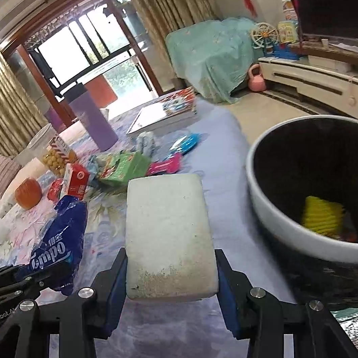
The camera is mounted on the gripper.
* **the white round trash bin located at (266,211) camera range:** 14 cm.
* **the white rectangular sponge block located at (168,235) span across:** 4 cm.
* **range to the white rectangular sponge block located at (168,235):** 10 cm.
